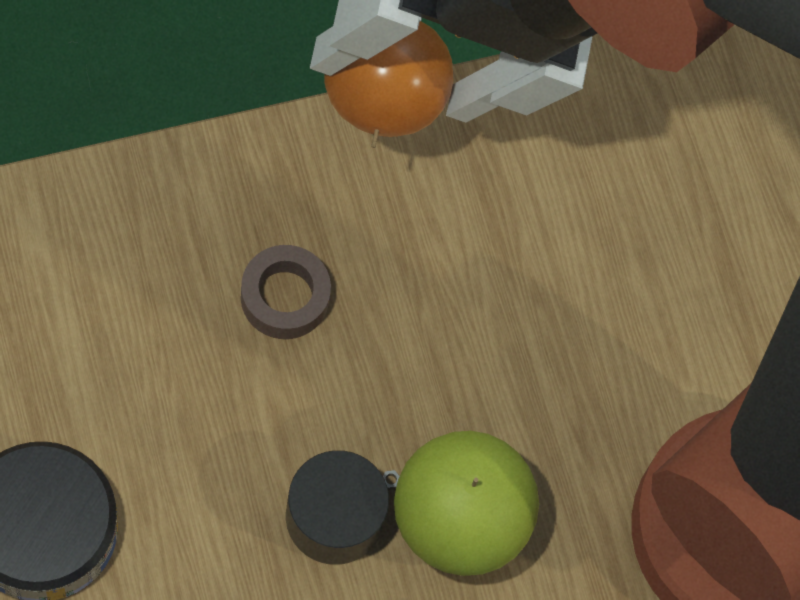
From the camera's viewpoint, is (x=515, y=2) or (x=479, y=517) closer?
(x=515, y=2)

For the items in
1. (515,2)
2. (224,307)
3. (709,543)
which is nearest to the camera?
(515,2)

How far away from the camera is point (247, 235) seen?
1430 mm

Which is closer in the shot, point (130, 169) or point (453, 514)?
point (453, 514)

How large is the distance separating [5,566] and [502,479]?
0.275 m

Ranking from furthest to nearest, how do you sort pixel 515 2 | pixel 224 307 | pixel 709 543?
pixel 224 307
pixel 709 543
pixel 515 2

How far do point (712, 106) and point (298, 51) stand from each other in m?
0.721

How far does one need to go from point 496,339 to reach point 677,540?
164 millimetres

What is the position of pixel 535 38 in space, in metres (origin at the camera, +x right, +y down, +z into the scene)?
(0.067, -0.130, 1.201)

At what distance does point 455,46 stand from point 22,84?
384mm

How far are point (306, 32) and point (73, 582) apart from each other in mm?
922

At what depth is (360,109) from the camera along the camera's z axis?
4.369 ft

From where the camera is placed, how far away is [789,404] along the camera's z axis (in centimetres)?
112.3

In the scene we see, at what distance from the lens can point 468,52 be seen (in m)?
2.154

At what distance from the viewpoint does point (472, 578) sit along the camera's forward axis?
1369mm

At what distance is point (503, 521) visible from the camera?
1.312 meters

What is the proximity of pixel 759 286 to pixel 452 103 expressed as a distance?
0.759 ft

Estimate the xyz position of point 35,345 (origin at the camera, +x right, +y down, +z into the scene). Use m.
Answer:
(-0.211, 0.026, 1.395)

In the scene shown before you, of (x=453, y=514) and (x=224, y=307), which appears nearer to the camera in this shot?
(x=453, y=514)

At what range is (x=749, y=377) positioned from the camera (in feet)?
4.676

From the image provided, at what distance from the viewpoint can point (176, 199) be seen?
143.4 centimetres

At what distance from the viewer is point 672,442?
1.371 metres

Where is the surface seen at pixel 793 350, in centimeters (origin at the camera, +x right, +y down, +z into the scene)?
(17.8, 2.3, 109.0)
